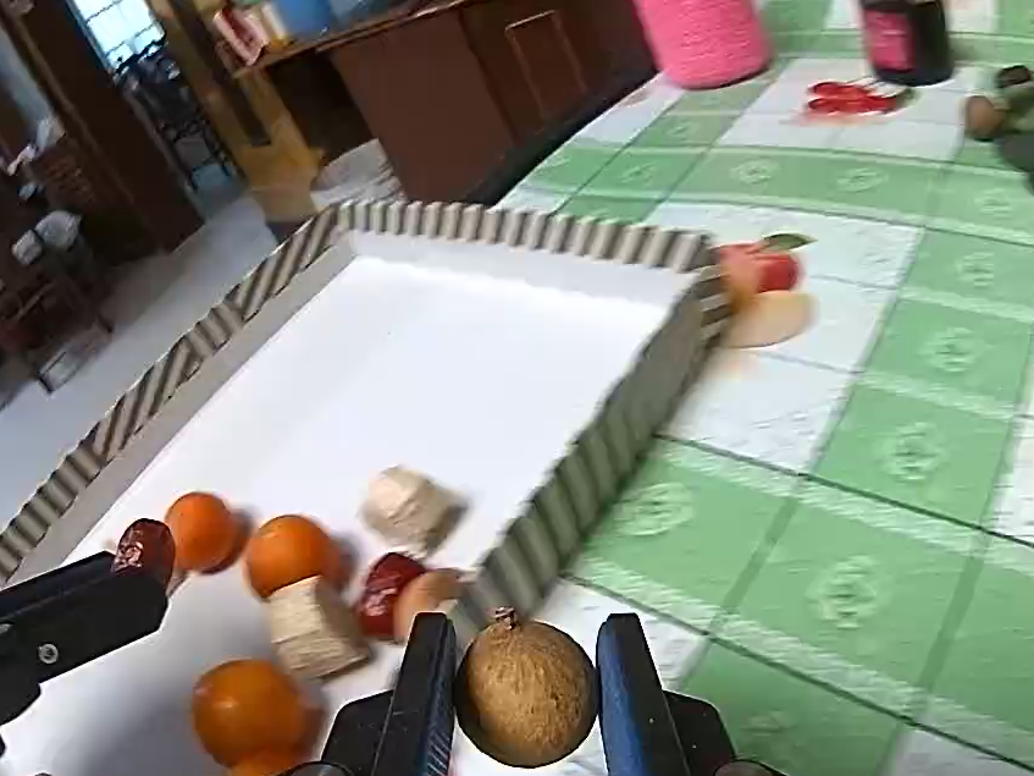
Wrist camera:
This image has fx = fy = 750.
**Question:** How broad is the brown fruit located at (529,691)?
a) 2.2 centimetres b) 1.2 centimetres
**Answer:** a

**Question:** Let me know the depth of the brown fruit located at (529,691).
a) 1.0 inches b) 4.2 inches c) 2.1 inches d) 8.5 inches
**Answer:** b

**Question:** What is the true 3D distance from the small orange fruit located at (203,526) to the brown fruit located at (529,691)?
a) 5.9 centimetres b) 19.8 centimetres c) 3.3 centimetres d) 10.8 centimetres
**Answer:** b

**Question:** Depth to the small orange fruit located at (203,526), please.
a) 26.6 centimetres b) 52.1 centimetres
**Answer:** a

